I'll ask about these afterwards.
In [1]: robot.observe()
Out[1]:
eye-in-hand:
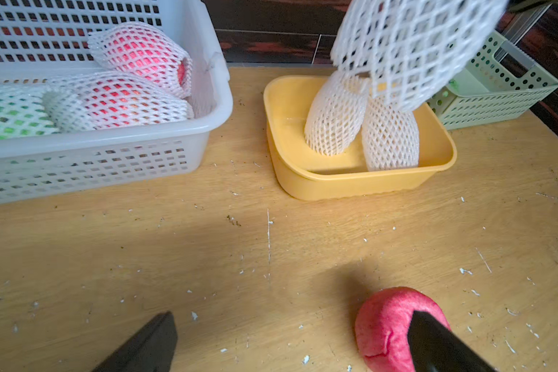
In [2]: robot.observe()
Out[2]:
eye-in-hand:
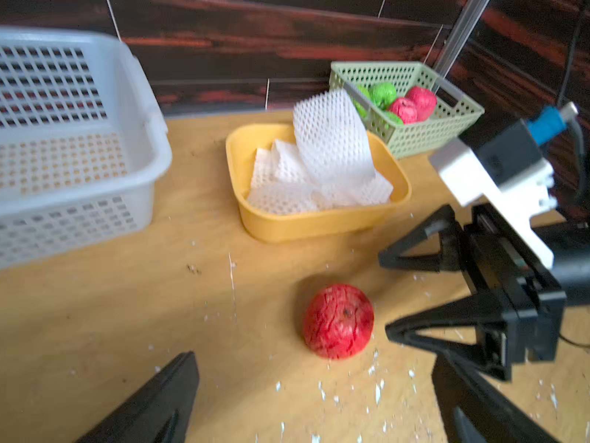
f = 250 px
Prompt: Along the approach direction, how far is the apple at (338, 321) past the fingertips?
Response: 4.0 in

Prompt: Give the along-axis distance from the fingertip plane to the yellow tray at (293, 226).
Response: 8.0 in

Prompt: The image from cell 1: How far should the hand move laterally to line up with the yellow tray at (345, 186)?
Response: Right: 2.6 in

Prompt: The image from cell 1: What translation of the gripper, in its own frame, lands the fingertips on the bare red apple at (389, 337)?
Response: Right: 3.0 in, then down: 3.5 in, then forward: 2.1 in

